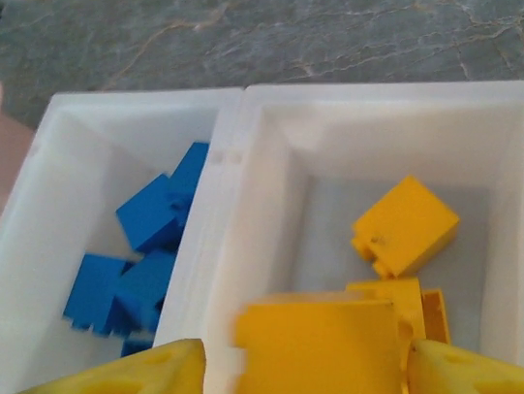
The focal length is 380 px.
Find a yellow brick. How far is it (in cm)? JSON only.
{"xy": [323, 377], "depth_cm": 9.7}
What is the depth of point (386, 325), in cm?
9.3
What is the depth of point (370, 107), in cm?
14.9
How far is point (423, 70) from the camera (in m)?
0.236
